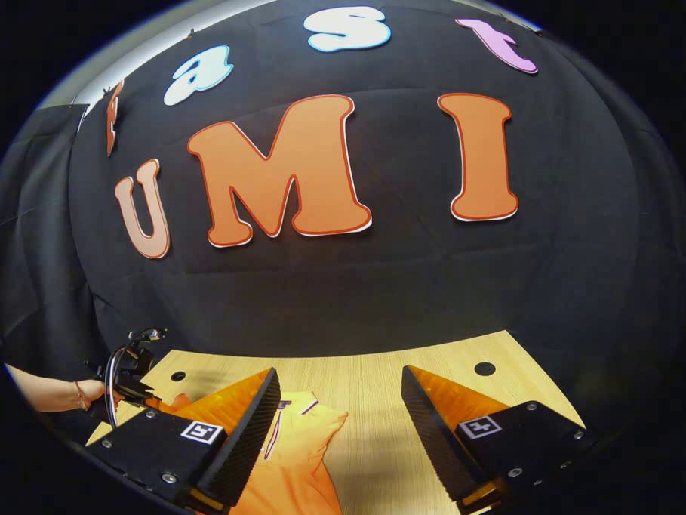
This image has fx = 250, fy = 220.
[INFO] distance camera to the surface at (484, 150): 375 mm
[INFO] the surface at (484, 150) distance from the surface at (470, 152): 36 mm
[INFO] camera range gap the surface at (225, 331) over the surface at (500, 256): 126 mm
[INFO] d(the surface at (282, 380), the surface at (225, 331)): 225 mm
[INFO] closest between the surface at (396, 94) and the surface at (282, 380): the surface at (396, 94)
